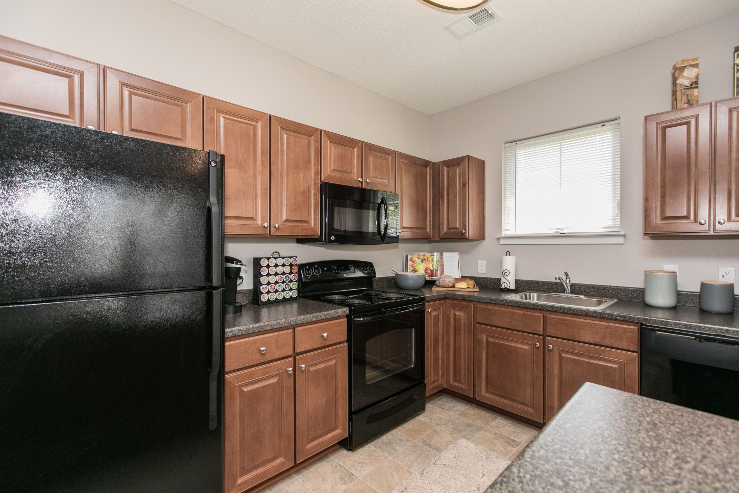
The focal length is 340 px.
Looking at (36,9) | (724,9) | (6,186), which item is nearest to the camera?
(6,186)

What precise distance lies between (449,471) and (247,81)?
2797 millimetres

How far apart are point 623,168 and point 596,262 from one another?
2.33 ft

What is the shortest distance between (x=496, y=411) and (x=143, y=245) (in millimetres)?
2577

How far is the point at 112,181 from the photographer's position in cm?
122

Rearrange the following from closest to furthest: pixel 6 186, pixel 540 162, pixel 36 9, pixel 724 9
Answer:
1. pixel 6 186
2. pixel 36 9
3. pixel 724 9
4. pixel 540 162

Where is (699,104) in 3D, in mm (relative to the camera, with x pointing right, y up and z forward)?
(1948, 838, 1998)

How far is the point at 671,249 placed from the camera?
228 centimetres

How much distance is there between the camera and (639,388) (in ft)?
6.18

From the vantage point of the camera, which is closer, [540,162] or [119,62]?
[119,62]

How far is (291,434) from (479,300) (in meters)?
1.59

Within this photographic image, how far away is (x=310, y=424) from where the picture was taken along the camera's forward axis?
192cm

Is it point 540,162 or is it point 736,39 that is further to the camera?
point 540,162

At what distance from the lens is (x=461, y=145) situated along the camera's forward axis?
11.3 ft

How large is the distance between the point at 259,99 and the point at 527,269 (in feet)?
8.35

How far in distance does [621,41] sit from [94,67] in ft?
10.5

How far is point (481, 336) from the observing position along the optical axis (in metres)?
2.58

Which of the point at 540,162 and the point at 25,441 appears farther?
the point at 540,162

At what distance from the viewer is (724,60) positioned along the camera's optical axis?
6.88ft

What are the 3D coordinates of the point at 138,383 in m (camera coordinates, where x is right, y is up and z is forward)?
(-0.87, -0.52, 1.28)

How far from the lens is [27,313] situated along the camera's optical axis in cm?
109

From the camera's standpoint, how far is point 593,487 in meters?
0.51

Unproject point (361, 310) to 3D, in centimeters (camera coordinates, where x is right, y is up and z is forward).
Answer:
(-5, -40, 212)
